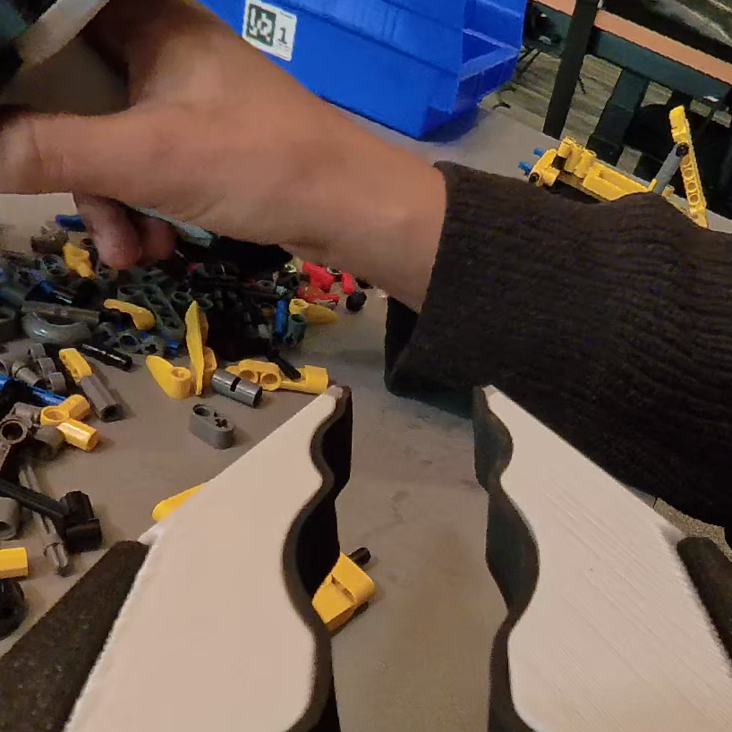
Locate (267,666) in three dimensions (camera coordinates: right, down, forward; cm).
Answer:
(-1.0, 3.2, 7.4)

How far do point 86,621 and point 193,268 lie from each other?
0.788 feet

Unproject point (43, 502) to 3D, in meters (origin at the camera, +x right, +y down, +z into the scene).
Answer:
(-0.079, 0.035, 0.183)

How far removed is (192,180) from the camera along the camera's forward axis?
22.4 cm

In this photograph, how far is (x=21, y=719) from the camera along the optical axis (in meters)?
0.069

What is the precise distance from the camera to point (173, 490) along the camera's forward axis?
21.1 cm

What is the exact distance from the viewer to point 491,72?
24.55 inches

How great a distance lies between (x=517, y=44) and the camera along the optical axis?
2.256 feet

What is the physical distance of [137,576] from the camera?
3.46 inches

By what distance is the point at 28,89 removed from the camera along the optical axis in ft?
0.705

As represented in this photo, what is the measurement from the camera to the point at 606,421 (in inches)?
9.94

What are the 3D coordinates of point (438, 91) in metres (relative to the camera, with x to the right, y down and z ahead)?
(0.055, -0.188, 0.539)

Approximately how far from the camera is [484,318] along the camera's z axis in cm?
24.7
